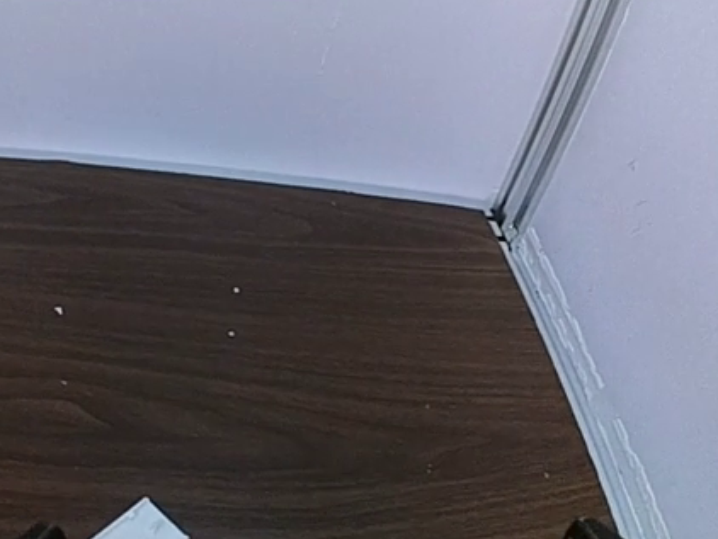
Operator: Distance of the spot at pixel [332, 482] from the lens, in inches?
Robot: 11.2 inches
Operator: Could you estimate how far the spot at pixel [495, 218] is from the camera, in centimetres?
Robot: 54.6 centimetres
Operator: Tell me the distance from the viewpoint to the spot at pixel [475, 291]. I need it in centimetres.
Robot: 43.0 centimetres
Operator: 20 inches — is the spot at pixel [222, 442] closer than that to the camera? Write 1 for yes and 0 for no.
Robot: 1
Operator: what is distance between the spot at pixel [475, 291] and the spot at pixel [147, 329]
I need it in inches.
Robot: 9.4 inches
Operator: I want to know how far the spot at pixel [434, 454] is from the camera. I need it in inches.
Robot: 12.3 inches
